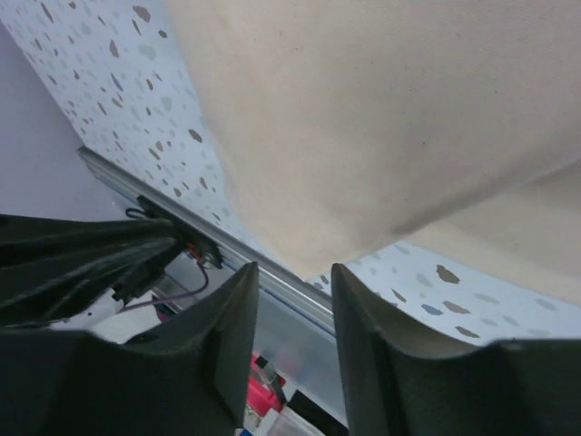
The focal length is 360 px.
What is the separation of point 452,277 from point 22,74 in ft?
2.311

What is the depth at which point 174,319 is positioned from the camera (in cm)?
8.4

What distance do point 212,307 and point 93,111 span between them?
525 mm

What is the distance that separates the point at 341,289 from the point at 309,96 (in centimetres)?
11.6

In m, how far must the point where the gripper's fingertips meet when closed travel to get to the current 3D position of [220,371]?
0.077

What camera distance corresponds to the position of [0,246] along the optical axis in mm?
163

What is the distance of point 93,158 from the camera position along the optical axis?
26.67 inches

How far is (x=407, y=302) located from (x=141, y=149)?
1.297ft

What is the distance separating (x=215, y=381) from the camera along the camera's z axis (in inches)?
2.81

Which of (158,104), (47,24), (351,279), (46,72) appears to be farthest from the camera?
(46,72)

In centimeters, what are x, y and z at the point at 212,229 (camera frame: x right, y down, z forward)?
(-12.5, 0.8, 52.5)

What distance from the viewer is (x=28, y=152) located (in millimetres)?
634

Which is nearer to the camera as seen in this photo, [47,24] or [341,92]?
[341,92]

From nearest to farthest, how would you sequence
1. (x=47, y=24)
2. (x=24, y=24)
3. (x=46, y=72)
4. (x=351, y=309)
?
(x=351, y=309), (x=47, y=24), (x=24, y=24), (x=46, y=72)

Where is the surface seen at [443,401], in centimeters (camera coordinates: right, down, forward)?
(1.8, 2.2, 4.4)

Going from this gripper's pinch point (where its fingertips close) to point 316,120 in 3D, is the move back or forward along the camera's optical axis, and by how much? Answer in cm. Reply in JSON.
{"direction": "forward", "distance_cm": 4.4}

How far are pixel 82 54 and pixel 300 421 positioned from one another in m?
1.152

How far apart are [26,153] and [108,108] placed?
0.967 ft

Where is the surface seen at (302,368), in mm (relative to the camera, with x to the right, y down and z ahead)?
(10, 305, 751)

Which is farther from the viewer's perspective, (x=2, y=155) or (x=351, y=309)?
(x=2, y=155)

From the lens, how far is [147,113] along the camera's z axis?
1.308ft

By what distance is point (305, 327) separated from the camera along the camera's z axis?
1.794 feet

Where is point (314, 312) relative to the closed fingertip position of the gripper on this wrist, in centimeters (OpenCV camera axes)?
(2.4, 10.3, 33.4)

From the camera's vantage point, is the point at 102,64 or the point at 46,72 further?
the point at 46,72

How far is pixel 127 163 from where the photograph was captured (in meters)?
0.572

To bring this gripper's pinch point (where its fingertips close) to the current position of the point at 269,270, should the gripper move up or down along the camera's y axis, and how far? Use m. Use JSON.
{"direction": "down", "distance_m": 0.046}

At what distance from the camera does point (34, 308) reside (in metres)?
0.186
